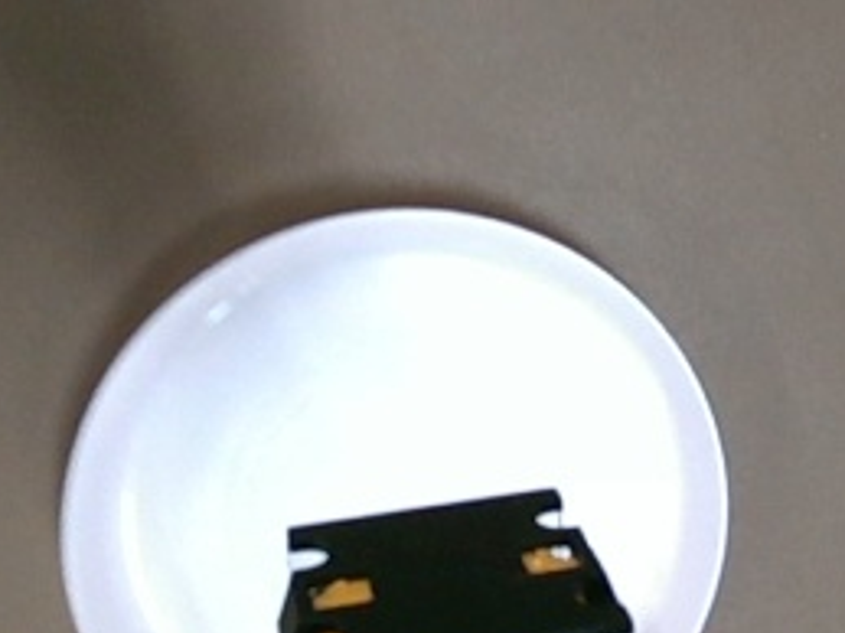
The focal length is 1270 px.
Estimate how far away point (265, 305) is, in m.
0.340
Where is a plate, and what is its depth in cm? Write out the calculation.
Location: (402, 357)
Edge pixels: (64, 523), (716, 426)
Apparent size = sqrt((716 - 64)^2 + (523 - 426)^2) = 659 px
True size: about 18.1 cm
Distance = focal length * true size / apparent size = 1270 * 18.1 / 659 = 34.9 cm
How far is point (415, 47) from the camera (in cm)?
34.0
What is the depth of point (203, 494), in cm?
35.3
